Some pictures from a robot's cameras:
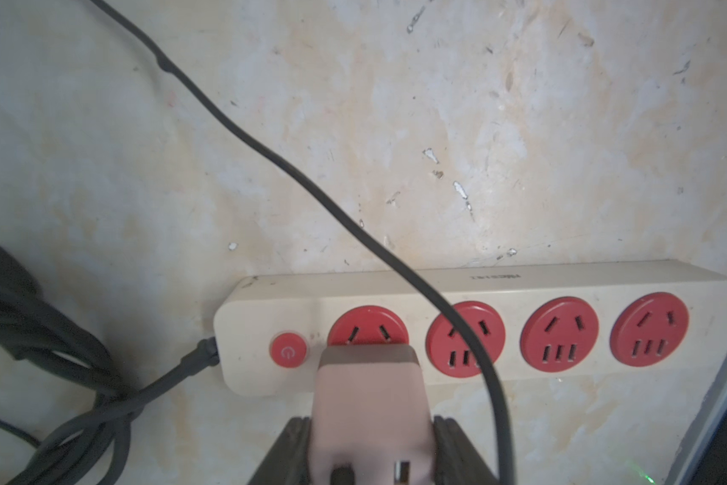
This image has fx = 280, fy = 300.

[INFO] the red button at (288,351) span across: 1.5 cm
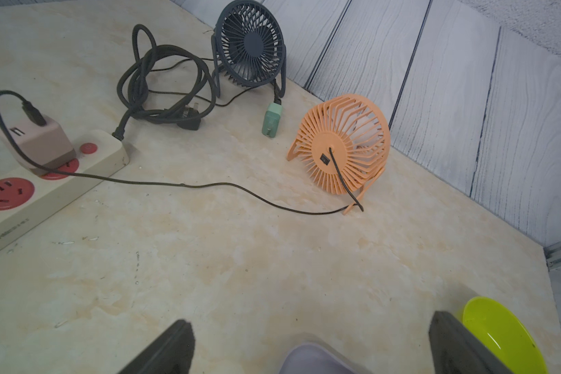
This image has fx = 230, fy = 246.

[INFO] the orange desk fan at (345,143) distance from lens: 31.8 cm
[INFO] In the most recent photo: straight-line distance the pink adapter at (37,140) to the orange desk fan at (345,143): 32.9 cm
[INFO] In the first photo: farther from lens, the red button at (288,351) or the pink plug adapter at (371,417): The red button
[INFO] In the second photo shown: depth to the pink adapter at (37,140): 21.9 cm
